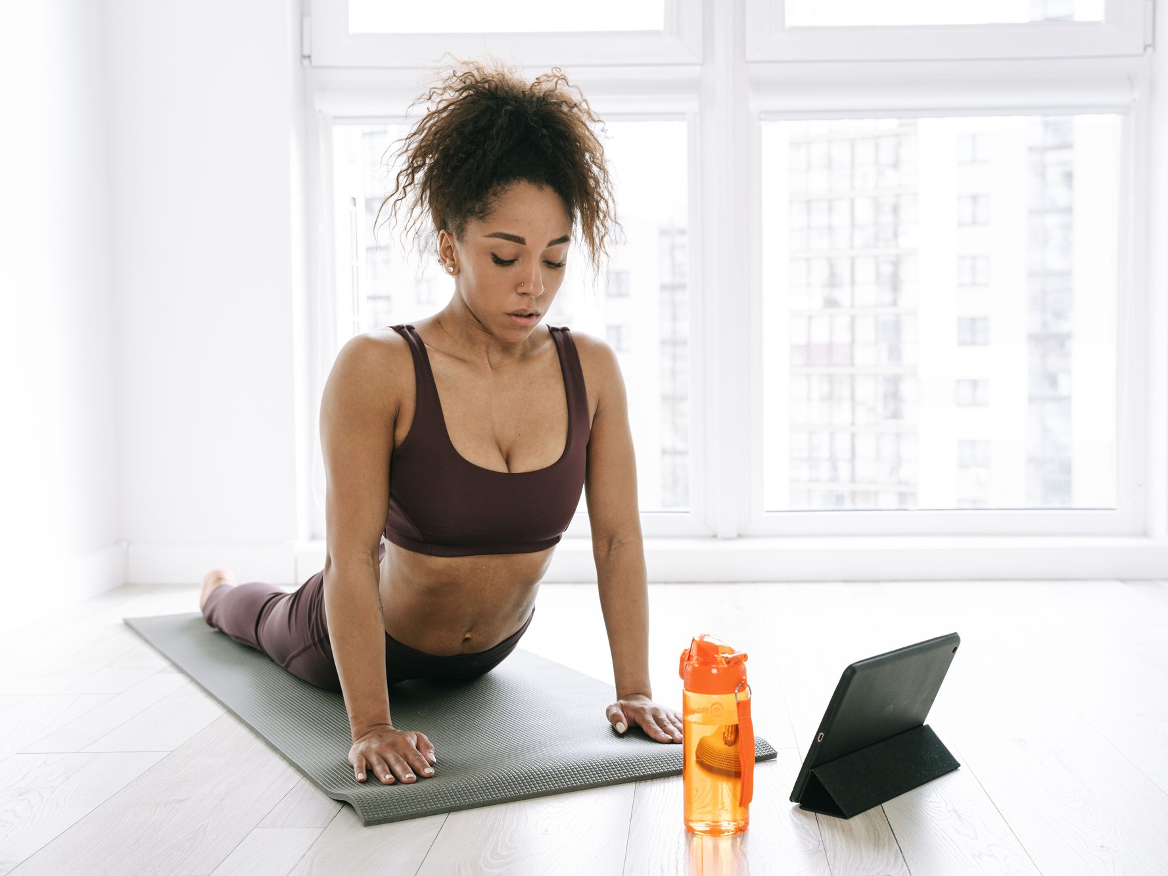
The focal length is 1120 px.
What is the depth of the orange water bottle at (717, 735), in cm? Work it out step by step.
Opposite edges: (711, 636), (718, 836)
Real size: about 23.8 cm
Size in the image = sqrt((718 - 711)^2 + (836 - 636)^2) = 200 px
Distance = focal length * real size / size in the image = 1120 * 23.8 / 200 = 133.3 cm
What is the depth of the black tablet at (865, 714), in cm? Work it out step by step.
Opposite edges: (790, 798), (958, 635)
Real size: about 30.6 cm
Size in the image = sqrt((958 - 790)^2 + (798 - 635)^2) = 234 px
Distance = focal length * real size / size in the image = 1120 * 30.6 / 234 = 146.5 cm
